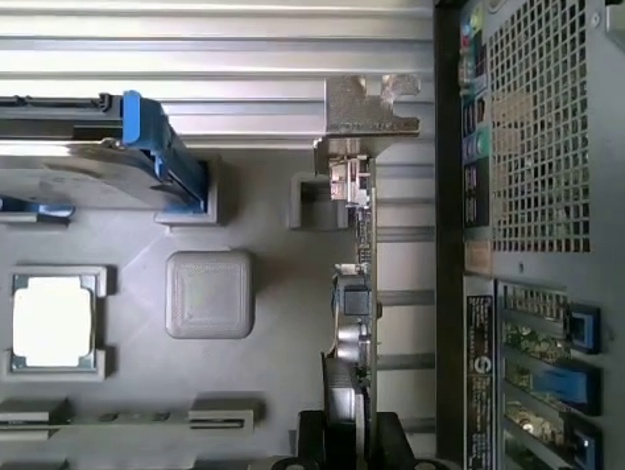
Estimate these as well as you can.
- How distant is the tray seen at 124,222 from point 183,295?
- 15.7 centimetres
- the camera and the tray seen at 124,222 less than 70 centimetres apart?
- yes
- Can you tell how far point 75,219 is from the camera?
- 30.7 centimetres
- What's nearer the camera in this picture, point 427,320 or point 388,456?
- point 388,456
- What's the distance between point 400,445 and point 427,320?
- 21.8 centimetres
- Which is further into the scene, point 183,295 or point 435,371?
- point 435,371
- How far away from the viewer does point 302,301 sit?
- 31.5 centimetres
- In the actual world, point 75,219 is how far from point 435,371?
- 23.2 centimetres
